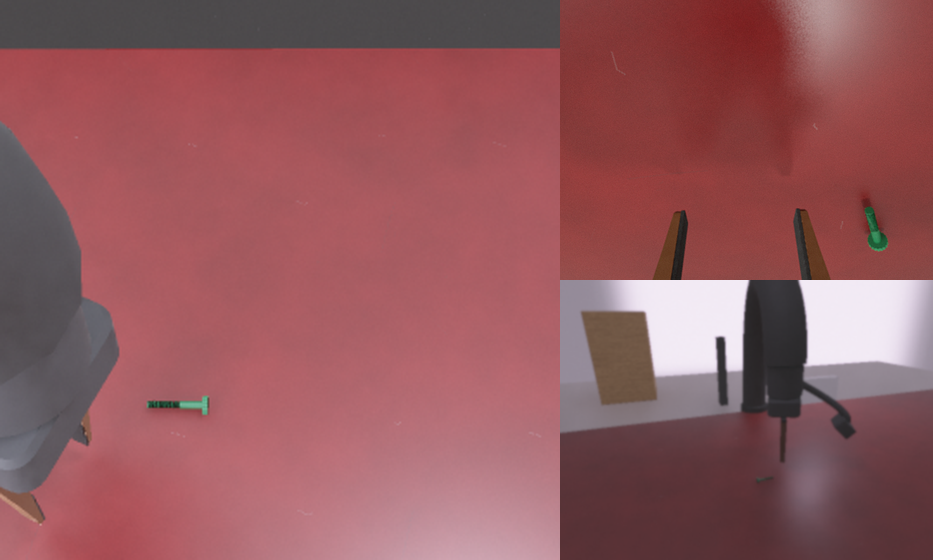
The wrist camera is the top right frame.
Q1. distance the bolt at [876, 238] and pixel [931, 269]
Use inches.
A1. 2.8in.

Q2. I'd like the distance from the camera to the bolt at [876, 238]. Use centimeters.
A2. 15.0cm.

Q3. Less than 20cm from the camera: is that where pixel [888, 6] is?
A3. Yes.

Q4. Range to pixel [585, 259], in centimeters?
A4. 18.2cm.

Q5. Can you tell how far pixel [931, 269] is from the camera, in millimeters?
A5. 189mm.

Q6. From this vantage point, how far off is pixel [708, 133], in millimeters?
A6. 111mm.

